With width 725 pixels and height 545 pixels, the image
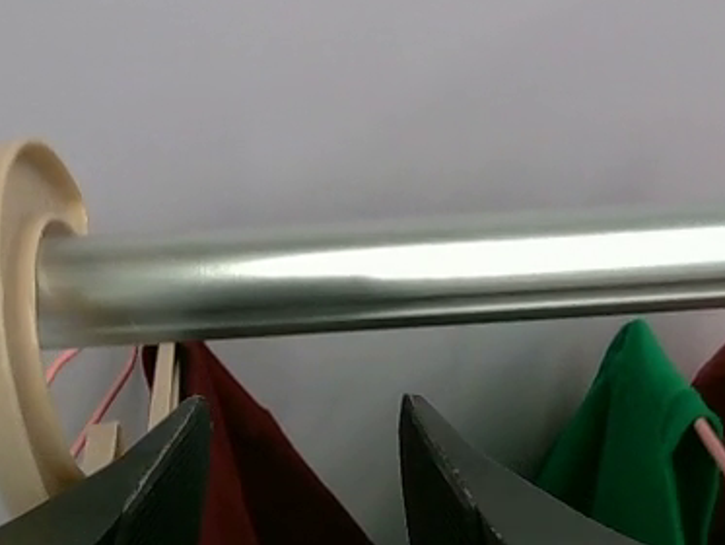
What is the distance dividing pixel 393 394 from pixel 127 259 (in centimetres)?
33.9

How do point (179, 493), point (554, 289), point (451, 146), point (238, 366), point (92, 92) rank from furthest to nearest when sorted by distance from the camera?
point (238, 366), point (451, 146), point (92, 92), point (554, 289), point (179, 493)

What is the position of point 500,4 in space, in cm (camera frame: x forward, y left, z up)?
(33.9, -5.9, 11.5)

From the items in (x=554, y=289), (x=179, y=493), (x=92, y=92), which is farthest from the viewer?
(x=92, y=92)

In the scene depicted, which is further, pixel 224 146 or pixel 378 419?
pixel 378 419

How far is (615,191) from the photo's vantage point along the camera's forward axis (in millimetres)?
404

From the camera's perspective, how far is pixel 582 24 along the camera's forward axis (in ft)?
1.153

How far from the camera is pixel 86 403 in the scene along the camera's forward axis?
16.24 inches

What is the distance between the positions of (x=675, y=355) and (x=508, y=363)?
108 mm

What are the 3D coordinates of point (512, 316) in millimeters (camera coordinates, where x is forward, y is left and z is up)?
(136, -26, -8)

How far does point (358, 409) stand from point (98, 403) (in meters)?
0.152

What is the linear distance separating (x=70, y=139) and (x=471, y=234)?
255 mm

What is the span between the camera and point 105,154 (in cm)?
34.0

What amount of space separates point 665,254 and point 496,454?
1.266ft

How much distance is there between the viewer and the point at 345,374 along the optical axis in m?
0.438

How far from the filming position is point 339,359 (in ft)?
1.412

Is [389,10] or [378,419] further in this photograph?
[378,419]

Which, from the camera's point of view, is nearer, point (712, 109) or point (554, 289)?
point (554, 289)

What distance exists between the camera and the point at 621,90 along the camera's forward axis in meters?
0.373

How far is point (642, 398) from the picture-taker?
0.332m

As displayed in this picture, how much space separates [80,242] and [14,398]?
33 mm

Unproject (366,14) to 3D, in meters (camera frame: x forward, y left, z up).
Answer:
(0.331, -0.001, 0.109)

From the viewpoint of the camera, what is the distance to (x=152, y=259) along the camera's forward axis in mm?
127
